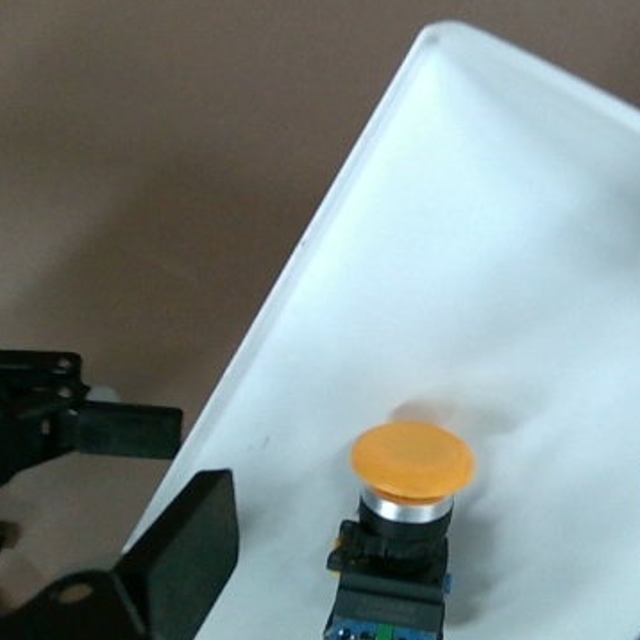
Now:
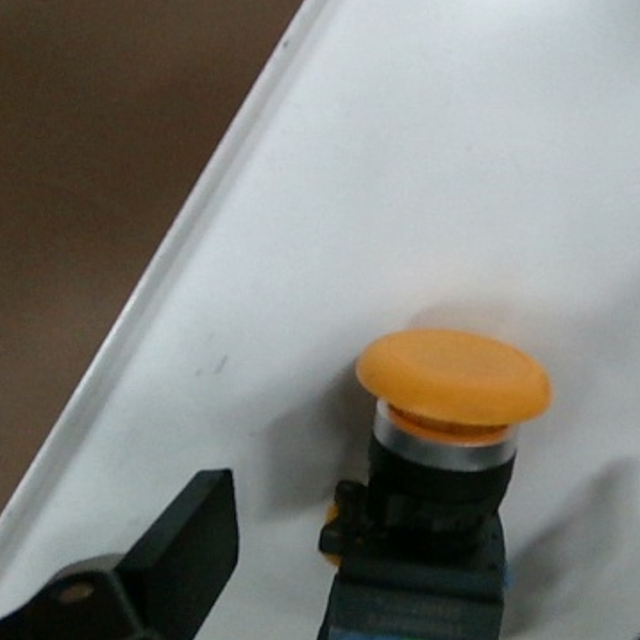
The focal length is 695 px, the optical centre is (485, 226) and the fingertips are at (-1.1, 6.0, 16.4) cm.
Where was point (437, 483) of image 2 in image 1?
[398, 529]
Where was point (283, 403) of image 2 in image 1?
[305, 467]
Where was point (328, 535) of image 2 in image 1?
[333, 558]
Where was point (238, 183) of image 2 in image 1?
[275, 326]
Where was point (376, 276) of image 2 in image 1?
[365, 386]
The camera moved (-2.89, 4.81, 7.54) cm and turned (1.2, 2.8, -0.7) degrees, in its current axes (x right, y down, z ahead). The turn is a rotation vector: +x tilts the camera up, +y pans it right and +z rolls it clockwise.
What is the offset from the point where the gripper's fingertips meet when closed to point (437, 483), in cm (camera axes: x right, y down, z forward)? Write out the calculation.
Match in image 1: (398, 529)
Lens distortion: small
Corrected for the turn = (398, 529) rotated by (-1.2, -2.8, 0.7) degrees = (358, 548)
Shift in x = 358 − 437 = -79 px
Pixels from centre = 358 − 485 = -127 px
Depth = (focal length × move right − pixels from centre × move ahead) ÷ shift = (695 × (-2.89) − (-127) × 7.54) ÷ (-79) = (-2008.55 − (-957.58)) ÷ (-79) = -1050.97 ÷ (-79) = 13.3 cm
Right of the camera = (x − centre x) × depth ÷ focal length = (437 − 485) × 13.3 ÷ 695 = -0.9 cm
Down from the camera = (y − centre y) × depth ÷ focal length = (483 − 226) × 13.3 ÷ 695 = 4.9 cm
Offset = (right, down, depth) − fingertips = (-0.9, 4.9, 13.3) − (-1.1, 6.0, 16.4) = (0.2, -1.1, -3.1) cm
Between the fingers? maybe
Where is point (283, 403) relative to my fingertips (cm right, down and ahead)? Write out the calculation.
Match in image 1: (305, 467)
Lens distortion: small
Corrected for the turn = (305, 467) rotated by (-1.2, -2.8, 0.7) degrees = (264, 485)
Shift in y = 485 − 403 = 82 px
Pixels from centre = 485 − 226 = 259 px
Depth = (focal length × move down − pixels from centre × move ahead) ÷ shift = (695 × 4.81 − 259 × 7.54) ÷ 82 = (3342.95 − 1952.86) ÷ 82 = 1390.09 ÷ 82 = 17.0 cm
Right of the camera = (x − centre x) × depth ÷ focal length = (283 − 485) × 17.0 ÷ 695 = -4.9 cm
Down from the camera = (y − centre y) × depth ÷ focal length = (403 − 226) × 17.0 ÷ 695 = 4.3 cm
Offset = (right, down, depth) − fingertips = (-4.9, 4.3, 17.0) − (-1.1, 6.0, 16.4) = (-3.8, -1.7, 0.6) cm
Between the fingers? maybe
